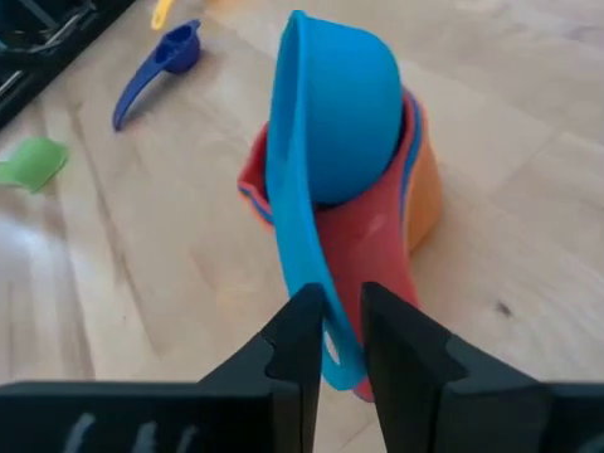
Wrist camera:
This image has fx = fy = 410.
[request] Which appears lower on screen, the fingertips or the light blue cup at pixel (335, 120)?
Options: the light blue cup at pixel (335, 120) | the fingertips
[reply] the fingertips
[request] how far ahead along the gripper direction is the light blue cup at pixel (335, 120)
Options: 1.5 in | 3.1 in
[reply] 1.5 in
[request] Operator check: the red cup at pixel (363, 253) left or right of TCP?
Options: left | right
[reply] right
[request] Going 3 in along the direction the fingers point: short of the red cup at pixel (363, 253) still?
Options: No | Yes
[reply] No
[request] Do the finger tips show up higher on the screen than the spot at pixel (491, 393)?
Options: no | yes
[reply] yes
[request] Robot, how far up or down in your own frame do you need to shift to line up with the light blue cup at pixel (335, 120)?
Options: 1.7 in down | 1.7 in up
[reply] 1.7 in up
